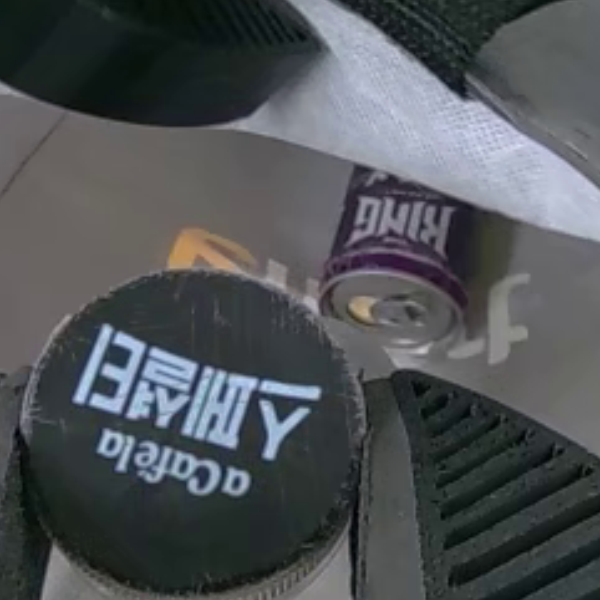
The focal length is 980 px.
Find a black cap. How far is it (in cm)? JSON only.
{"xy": [195, 402], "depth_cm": 10.6}
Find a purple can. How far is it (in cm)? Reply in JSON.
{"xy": [404, 240], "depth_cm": 35.3}
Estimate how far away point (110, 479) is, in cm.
10.4
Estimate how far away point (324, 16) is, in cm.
18.4
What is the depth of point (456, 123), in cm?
18.2
